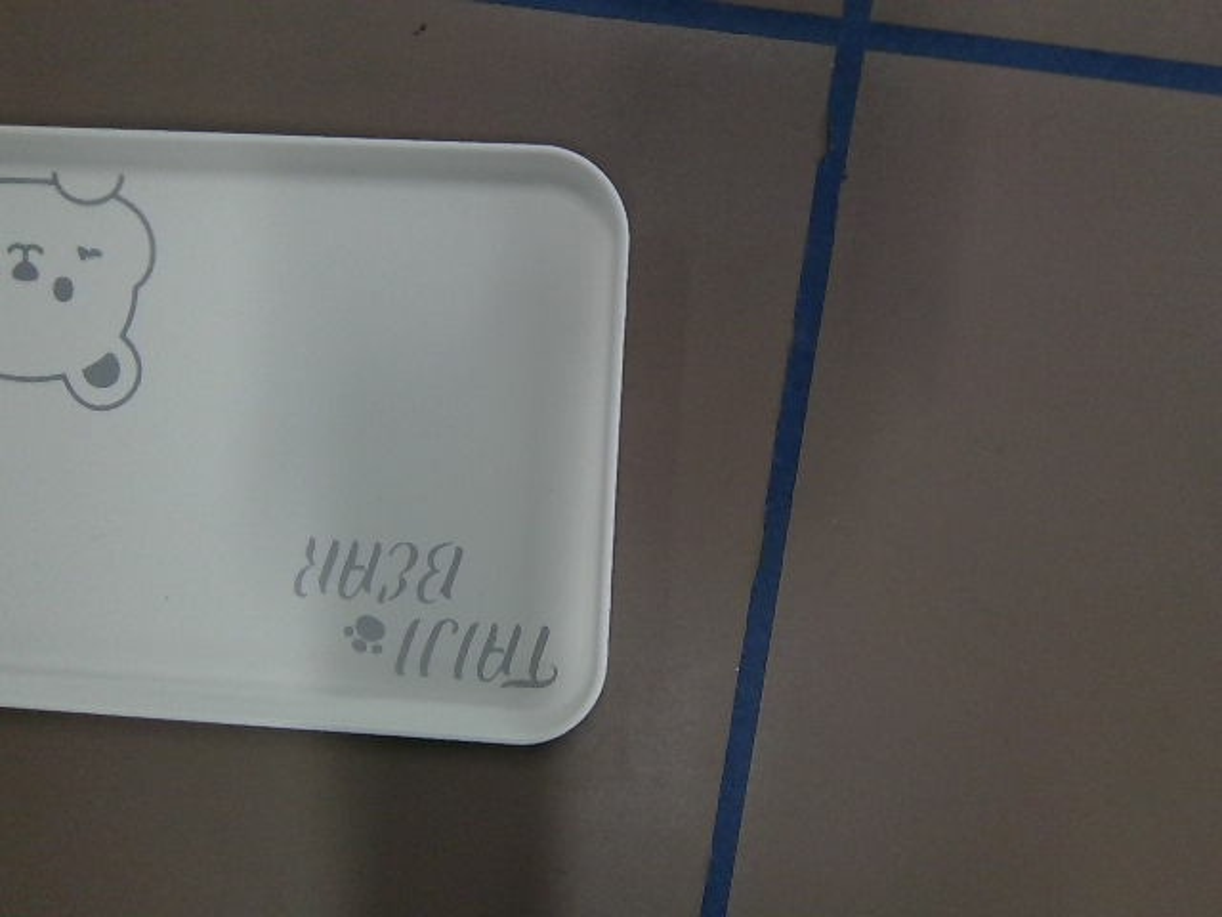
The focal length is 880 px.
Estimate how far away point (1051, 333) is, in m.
0.328
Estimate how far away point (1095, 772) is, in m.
0.339
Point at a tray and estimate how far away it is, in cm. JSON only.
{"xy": [344, 421], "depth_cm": 34.0}
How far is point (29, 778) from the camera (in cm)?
35.7
